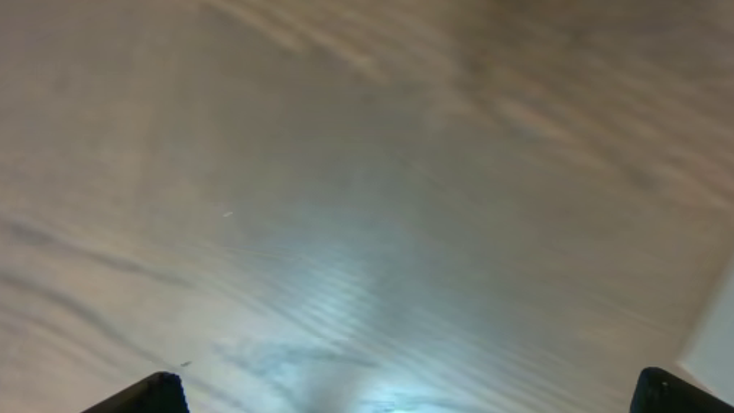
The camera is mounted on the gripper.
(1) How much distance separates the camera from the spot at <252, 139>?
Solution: around 328 mm
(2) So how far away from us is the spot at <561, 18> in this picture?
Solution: around 289 mm
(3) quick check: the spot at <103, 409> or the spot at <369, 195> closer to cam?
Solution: the spot at <103, 409>
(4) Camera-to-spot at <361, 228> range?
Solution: around 322 mm
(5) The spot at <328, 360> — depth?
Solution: around 335 mm
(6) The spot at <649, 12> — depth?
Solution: around 281 mm
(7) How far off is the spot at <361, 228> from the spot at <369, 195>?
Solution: around 23 mm
